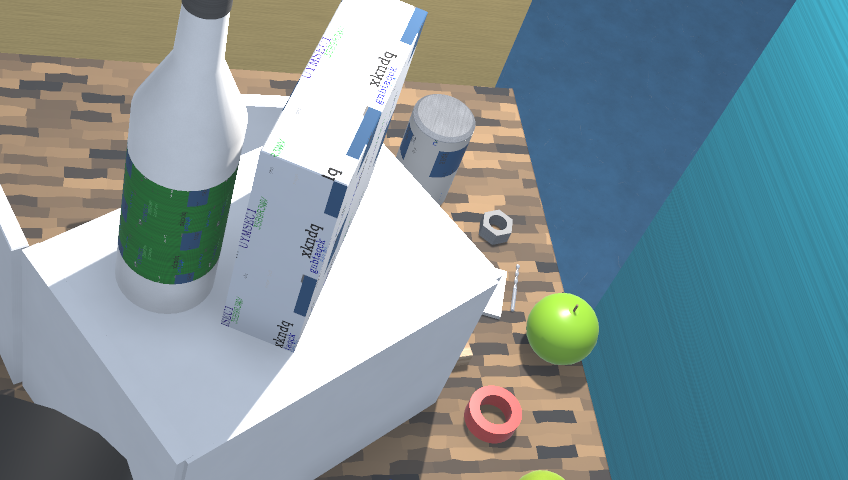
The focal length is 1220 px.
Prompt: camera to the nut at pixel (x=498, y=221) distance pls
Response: 133.1 cm.

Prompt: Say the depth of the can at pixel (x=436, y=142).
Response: 123.0 cm.

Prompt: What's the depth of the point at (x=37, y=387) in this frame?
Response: 105.0 cm.

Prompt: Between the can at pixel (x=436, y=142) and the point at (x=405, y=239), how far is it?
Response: 22.8 cm.

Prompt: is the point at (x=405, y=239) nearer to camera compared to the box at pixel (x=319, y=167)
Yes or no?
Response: No.

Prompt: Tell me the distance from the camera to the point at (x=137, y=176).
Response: 81.5 cm.

